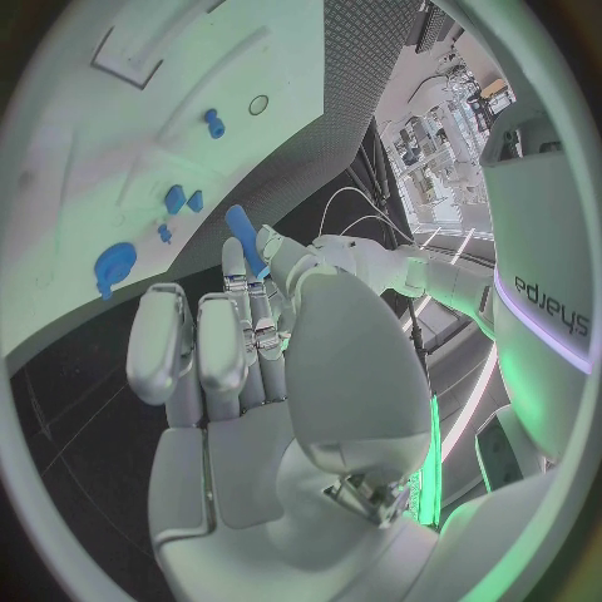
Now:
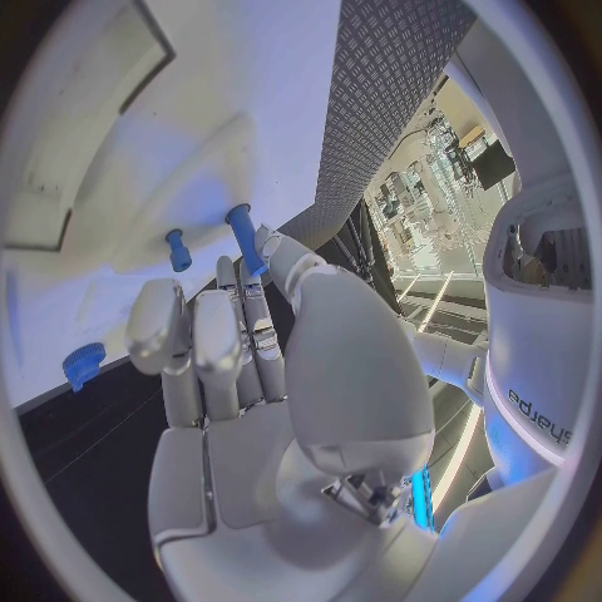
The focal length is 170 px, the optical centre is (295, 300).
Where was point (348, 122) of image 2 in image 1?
[344, 36]
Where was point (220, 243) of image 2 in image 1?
[243, 136]
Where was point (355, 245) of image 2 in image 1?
[369, 176]
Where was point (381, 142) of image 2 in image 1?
[381, 59]
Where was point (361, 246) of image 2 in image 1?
[376, 179]
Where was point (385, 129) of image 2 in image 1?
[381, 46]
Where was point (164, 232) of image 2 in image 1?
[203, 111]
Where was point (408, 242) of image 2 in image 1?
[428, 192]
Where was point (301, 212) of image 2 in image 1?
[313, 122]
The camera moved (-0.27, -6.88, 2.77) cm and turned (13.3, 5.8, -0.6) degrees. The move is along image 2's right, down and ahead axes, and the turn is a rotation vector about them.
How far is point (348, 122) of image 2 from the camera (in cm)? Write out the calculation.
Same point in image 1: (344, 36)
Lens distortion: too large to triangulate
Estimated depth ≈ 10.5 cm
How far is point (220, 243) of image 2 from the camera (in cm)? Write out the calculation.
Same point in image 1: (243, 136)
Lens distortion: too large to triangulate
Estimated depth ≈ 15.0 cm
